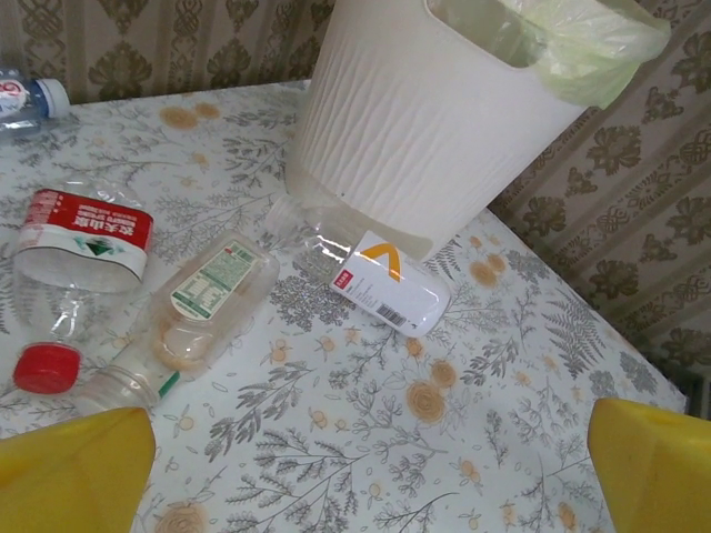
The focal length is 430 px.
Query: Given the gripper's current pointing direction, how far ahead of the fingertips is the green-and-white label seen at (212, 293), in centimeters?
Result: 19.6 centimeters
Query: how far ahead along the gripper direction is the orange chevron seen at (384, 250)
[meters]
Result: 0.295 meters
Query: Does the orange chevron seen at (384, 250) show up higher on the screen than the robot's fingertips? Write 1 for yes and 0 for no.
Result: 1
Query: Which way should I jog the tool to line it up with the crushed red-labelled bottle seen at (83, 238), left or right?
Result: Left
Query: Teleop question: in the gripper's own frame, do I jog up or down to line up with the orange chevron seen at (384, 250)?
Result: Down
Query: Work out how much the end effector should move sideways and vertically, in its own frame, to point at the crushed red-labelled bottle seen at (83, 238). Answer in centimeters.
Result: 20.2 centimeters left, 4.5 centimeters down
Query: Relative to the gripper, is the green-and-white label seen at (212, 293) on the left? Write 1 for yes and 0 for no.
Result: 1
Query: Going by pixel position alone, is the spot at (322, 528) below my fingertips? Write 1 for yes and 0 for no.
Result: 1
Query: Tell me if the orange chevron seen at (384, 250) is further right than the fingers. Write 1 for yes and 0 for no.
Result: 1
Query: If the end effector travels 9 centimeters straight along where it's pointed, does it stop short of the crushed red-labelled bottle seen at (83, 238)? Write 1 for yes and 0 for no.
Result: 1
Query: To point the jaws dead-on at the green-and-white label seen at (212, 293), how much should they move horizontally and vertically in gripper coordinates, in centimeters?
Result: 10.6 centimeters left, 7.8 centimeters down
